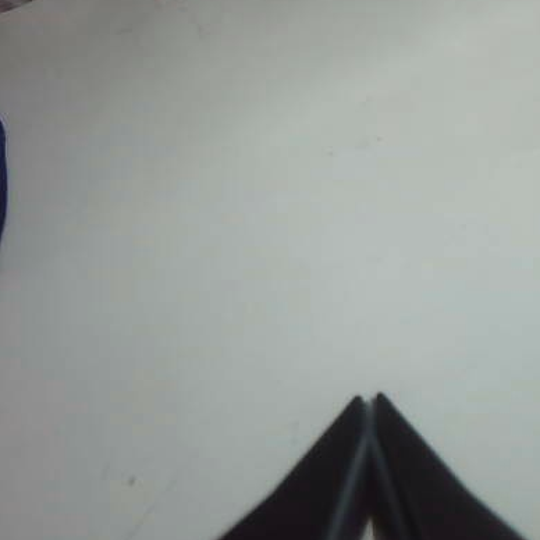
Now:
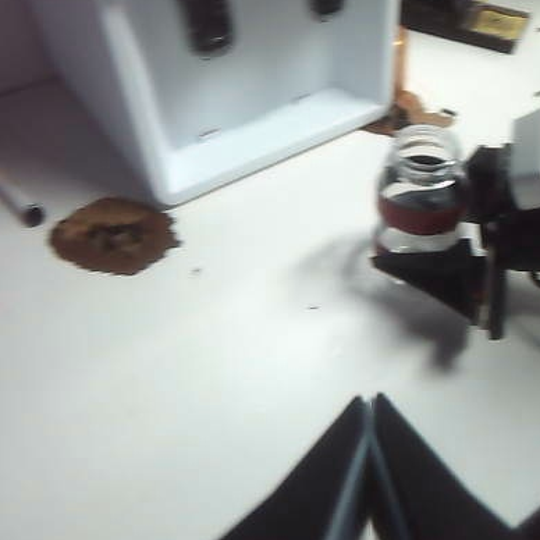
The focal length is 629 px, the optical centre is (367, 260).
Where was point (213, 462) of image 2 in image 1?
[502, 226]
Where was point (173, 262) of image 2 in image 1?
out of view
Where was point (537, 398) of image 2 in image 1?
out of view
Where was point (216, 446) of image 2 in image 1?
[507, 200]
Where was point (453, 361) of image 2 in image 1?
out of view
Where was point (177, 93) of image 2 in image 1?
out of view
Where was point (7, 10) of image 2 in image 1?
out of view
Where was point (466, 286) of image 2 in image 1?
out of view
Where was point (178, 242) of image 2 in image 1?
out of view
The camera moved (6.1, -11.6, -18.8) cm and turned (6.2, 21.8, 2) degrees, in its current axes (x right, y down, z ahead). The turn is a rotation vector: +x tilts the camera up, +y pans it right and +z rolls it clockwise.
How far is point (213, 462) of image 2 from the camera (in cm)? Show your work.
Match in image 1: (502, 226)
Lens distortion: small
With the camera's turn undone = (502, 226) rotated by (-6.2, -21.8, -2) degrees = (259, 295)
Shift in y = 295 - 462 = -167 px
Pixels from centre = 295 - 260 = 35 px
Depth = (focal length * move down - pixels from centre * move ahead) / shift = (629 * (-11.6) - 35 * (-18.8)) / (-167) = (-7296.4 - (-658)) / (-167) = -6638.4 / (-167) = 39.8 cm
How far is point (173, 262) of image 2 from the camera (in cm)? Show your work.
Match in image 1: out of view, so can't triangulate
Depth ≈ 50.7 cm
